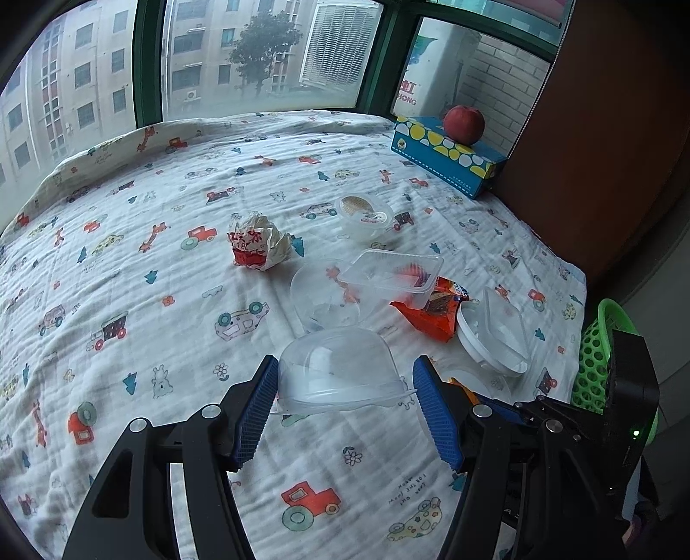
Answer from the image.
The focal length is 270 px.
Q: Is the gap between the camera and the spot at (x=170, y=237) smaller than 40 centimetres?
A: yes
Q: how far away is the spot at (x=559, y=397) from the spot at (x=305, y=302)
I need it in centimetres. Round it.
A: That's roughly 31 centimetres.
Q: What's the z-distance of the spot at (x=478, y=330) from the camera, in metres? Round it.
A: Estimated at 0.21 metres.
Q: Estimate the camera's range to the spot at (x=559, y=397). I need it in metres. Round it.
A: About 0.21 metres.
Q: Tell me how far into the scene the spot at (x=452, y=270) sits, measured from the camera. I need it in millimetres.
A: Around 312 millimetres.
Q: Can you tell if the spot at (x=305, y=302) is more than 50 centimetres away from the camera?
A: no
